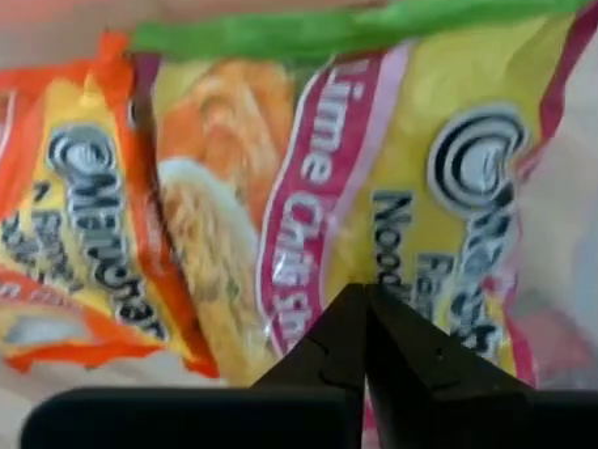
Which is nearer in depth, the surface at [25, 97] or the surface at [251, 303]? surface at [251, 303]
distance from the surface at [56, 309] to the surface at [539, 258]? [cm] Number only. 20.7
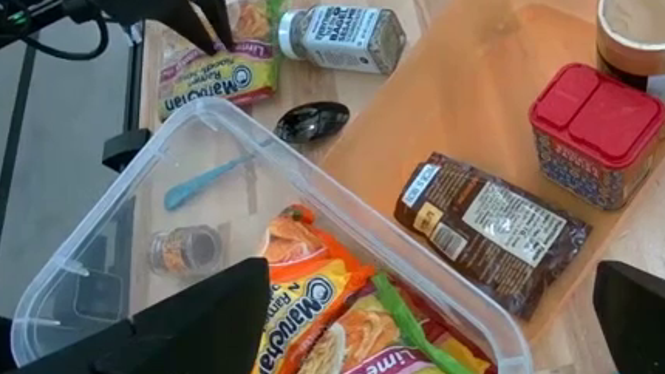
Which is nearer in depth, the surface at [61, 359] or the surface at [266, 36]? surface at [61, 359]
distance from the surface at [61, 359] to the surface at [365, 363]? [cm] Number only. 22.0
